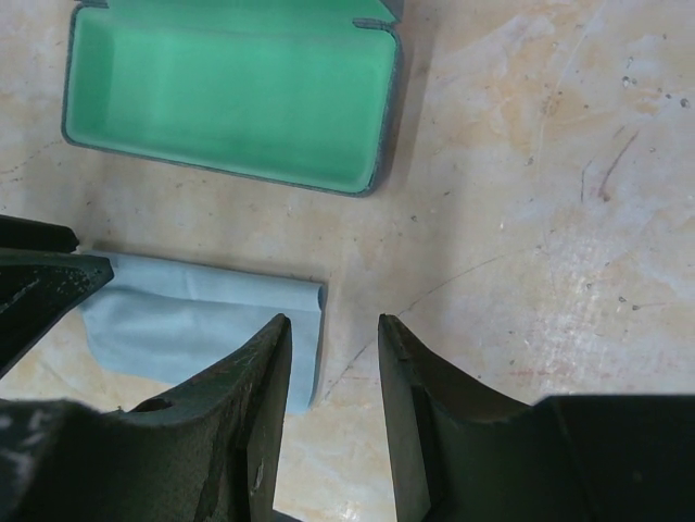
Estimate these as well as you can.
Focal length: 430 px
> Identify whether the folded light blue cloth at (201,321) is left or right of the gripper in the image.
Left.
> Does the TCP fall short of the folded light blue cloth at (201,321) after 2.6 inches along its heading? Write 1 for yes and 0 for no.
0
